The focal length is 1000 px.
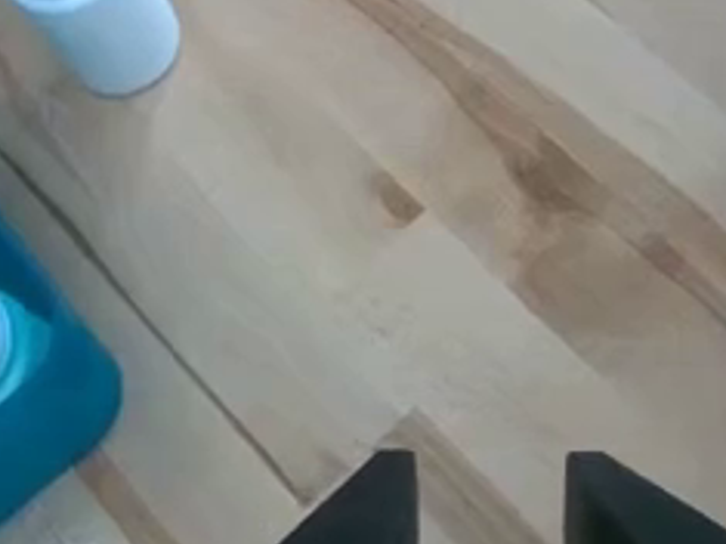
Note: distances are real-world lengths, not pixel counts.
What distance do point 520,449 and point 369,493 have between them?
0.196 m

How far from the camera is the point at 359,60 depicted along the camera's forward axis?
1.099 feet

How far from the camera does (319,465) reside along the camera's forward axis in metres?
0.288

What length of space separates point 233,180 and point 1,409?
11.4cm

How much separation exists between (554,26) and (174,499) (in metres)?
0.190

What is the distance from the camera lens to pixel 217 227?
321 millimetres

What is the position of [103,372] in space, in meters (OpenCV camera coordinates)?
(-0.070, 0.028, 0.277)

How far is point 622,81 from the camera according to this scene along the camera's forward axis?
31.8 centimetres

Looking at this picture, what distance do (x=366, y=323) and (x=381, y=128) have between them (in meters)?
0.065

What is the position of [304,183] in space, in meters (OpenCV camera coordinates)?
(-0.018, -0.027, 0.322)

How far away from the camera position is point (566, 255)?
0.983 ft

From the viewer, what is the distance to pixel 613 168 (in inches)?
12.10

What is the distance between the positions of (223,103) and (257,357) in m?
0.089

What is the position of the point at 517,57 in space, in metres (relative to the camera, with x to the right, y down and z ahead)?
(0.050, -0.069, 0.327)

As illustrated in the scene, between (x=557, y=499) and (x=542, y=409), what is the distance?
2.6 cm

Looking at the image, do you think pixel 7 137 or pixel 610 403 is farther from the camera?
pixel 7 137

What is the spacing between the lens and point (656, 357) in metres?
0.284

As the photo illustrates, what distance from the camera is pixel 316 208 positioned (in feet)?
1.043

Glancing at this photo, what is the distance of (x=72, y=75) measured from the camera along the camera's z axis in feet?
1.147
